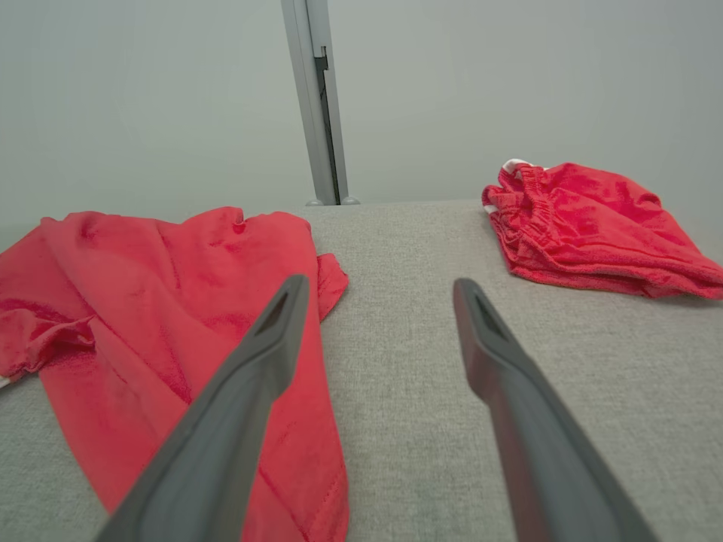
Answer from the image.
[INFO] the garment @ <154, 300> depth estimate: 9.1 in
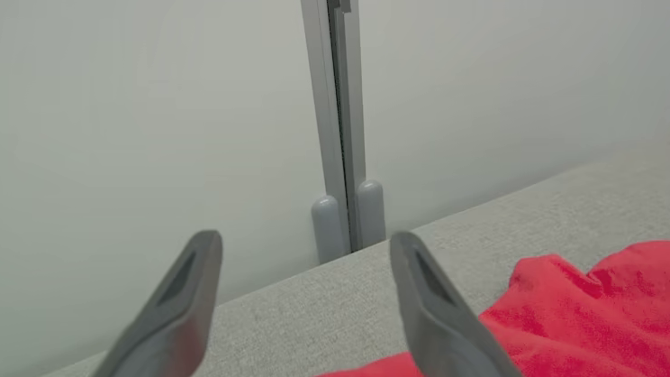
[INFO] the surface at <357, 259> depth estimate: 13.0 in
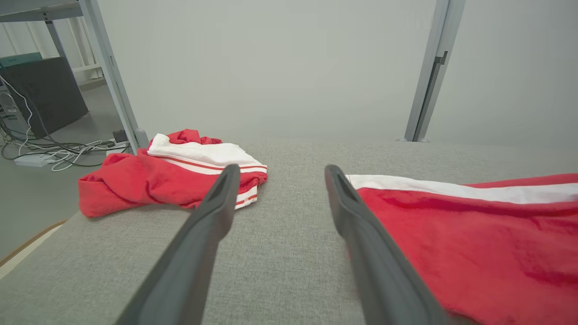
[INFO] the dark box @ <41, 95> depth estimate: 52.2 in
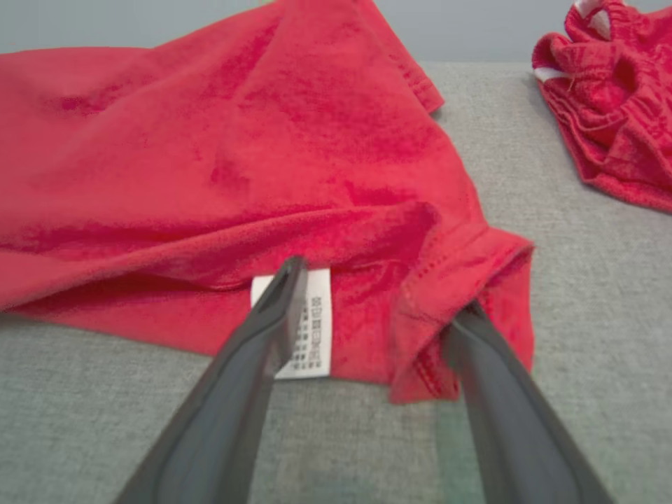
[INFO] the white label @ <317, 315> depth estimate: 4.2 in
